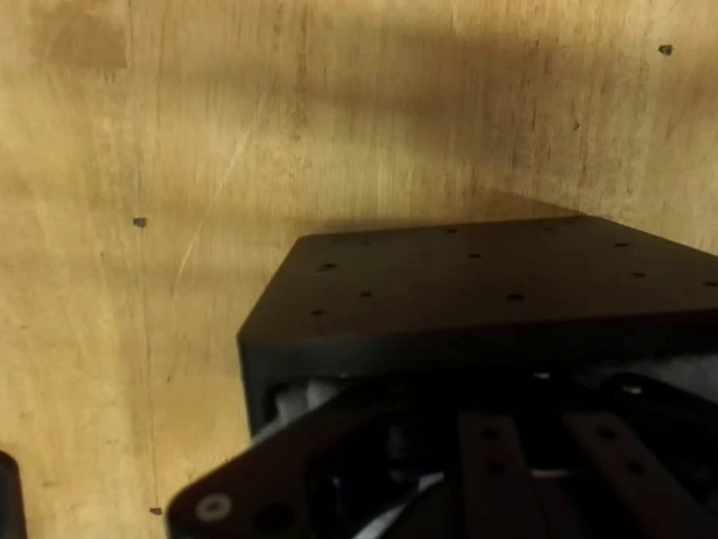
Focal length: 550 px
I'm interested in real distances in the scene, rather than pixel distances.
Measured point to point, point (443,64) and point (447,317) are 149 millimeters apart.
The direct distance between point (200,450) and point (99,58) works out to 189 millimeters.
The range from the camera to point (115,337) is 266 millimeters.
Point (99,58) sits 236 millimeters from the camera.
